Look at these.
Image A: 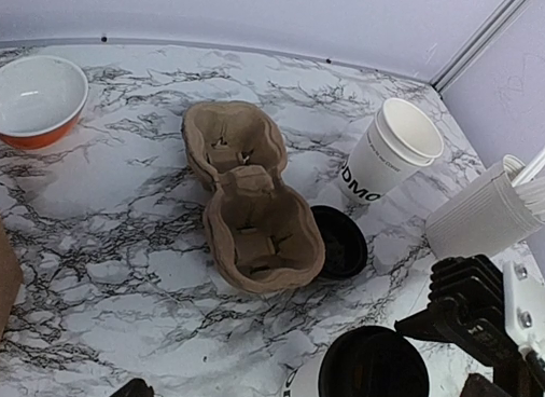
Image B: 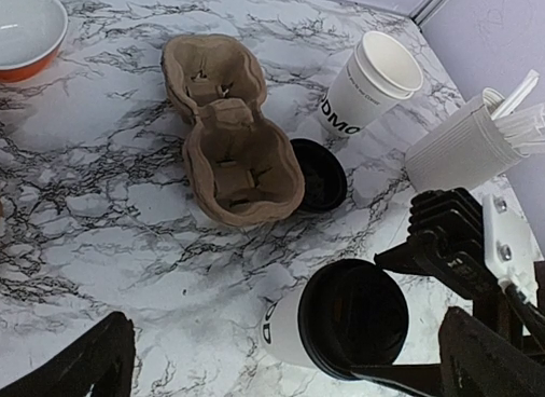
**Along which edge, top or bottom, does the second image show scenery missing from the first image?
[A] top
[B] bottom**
B

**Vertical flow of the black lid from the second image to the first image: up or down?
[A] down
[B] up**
A

